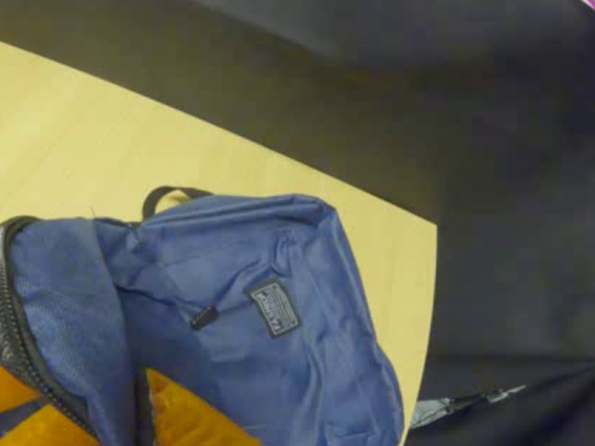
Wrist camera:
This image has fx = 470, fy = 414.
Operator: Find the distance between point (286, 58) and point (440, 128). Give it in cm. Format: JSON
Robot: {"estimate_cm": 18.2}
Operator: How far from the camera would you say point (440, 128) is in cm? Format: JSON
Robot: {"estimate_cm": 48.0}
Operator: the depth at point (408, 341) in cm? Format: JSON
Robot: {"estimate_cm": 49.6}
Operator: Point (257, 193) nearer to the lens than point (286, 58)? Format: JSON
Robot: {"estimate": false}
